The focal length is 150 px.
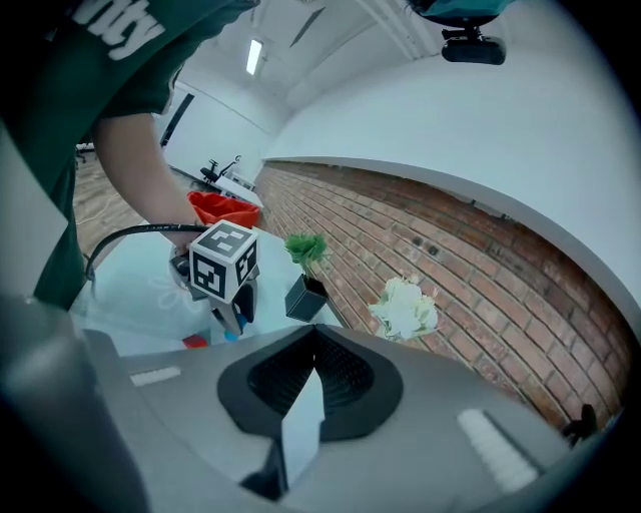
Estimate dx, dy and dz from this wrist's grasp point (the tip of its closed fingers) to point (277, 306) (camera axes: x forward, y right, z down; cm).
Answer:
(36.2, -12.4, 12.3)

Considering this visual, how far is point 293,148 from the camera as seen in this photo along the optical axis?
1.664 meters

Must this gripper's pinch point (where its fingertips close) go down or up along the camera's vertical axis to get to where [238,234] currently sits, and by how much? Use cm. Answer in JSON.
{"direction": "up", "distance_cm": 7.6}

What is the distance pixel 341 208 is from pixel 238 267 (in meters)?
0.820

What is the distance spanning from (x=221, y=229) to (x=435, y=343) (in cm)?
62.0

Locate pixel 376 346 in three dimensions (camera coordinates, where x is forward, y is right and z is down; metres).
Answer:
(0.075, 0.033, 0.054)

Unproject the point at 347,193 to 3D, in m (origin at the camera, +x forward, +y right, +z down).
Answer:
(0.909, 0.181, -0.367)

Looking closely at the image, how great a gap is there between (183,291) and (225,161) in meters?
4.011

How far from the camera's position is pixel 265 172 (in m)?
3.071

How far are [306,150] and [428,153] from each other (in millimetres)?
1190

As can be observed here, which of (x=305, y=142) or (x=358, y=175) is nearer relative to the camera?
(x=358, y=175)

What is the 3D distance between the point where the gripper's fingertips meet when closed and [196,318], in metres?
0.312

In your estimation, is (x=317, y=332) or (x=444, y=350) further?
(x=444, y=350)

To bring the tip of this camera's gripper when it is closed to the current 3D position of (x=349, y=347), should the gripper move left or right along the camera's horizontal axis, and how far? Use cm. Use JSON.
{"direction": "right", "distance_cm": 2.4}

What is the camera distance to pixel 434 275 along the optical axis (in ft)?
1.460

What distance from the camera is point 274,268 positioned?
25.96 inches

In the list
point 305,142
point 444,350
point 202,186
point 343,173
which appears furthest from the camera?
point 202,186

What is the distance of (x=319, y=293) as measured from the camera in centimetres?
46.0

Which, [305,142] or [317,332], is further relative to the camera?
[305,142]

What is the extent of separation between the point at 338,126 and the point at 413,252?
121.7 centimetres

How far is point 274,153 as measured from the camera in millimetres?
2414

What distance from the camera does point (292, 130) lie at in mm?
2200

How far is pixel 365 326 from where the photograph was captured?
55.9cm

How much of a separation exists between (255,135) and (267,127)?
1.202 ft

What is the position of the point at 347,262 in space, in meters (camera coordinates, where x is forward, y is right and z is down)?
(0.738, 0.142, 0.049)

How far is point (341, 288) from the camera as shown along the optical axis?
711 mm

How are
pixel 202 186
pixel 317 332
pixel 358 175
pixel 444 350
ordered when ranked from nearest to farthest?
pixel 317 332
pixel 444 350
pixel 358 175
pixel 202 186
